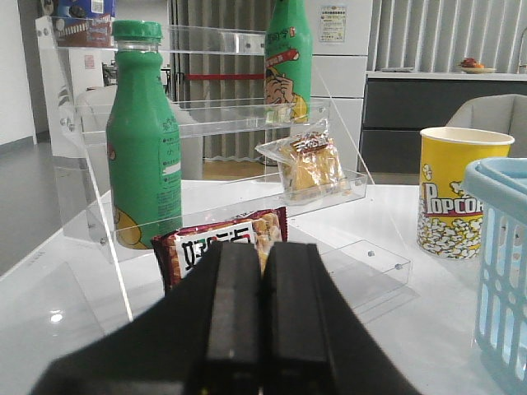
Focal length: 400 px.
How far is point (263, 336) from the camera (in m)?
0.077
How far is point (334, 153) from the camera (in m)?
0.526
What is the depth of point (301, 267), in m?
0.100
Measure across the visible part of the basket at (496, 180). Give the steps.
Actual size ≈ 20.1 cm
Edge pixels: (494, 158), (494, 378)
Size in pixels = 378 - 158 = 220 px
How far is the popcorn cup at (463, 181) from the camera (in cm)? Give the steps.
Actual size ≈ 19.6 cm
Edge pixels: (456, 258), (468, 128)
Size in pixels = √((468 - 456)² + (258 - 128)²) = 131 px
Depth = focal length · actual size / size in pixels = 400 · 19.6 / 131 = 59.8 cm
